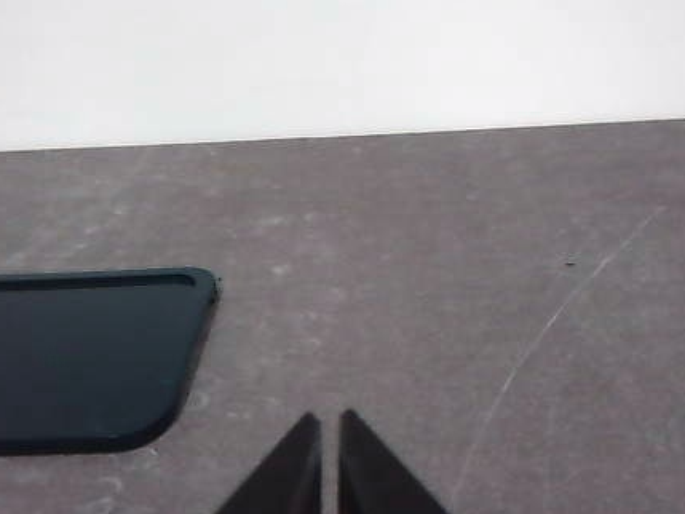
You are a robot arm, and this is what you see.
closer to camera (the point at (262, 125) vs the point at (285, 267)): the point at (285, 267)
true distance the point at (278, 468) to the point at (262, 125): 0.64 m
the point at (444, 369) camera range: 0.37 m
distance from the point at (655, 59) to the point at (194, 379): 0.55 m
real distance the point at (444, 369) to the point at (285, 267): 0.15 m
